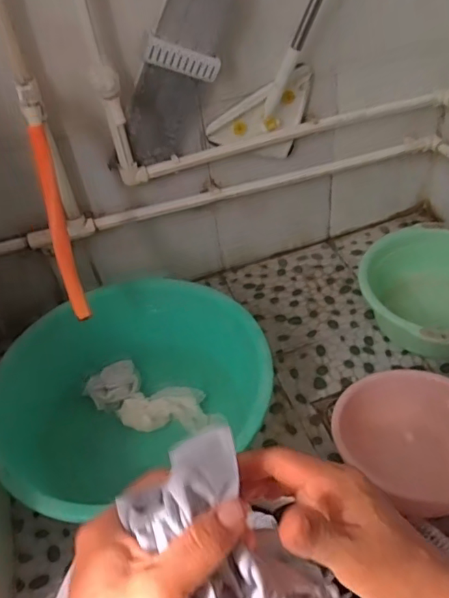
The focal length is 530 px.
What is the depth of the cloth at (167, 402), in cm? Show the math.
Edge pixels: (100, 371), (225, 423)
Physical span ≈ 26.2 cm
Span in the image = √((225 − 100)² + (423 − 371)²) = 135 px
Distance = focal length × physical span / span in the image = 530 × 26.2 / 135 = 102.9 cm
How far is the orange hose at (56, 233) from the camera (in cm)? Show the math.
Edge pixels: (33, 124), (82, 320)
Physical span ≈ 33.0 cm
Span in the image = √((82 − 33)² + (320 − 124)²) = 202 px
Distance = focal length × physical span / span in the image = 530 × 33.0 / 202 = 86.6 cm
